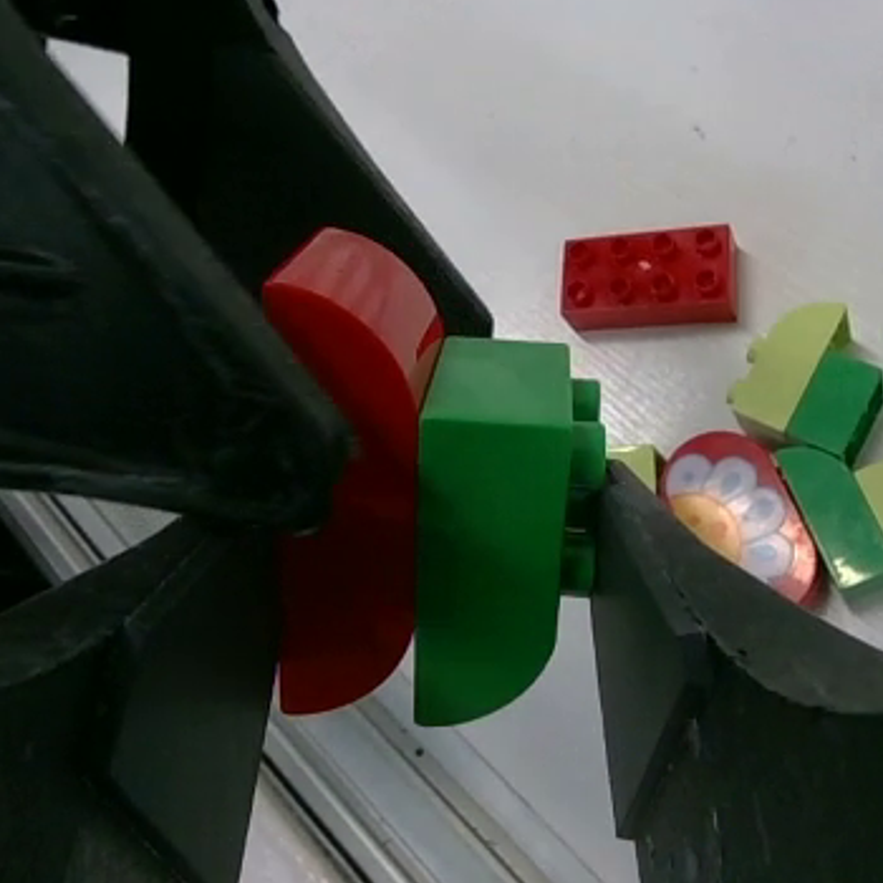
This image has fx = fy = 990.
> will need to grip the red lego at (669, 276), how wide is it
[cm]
3.6 cm
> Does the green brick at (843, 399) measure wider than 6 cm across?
No
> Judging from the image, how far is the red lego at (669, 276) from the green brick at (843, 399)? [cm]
7.8 cm
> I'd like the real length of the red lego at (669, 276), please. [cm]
6.3 cm
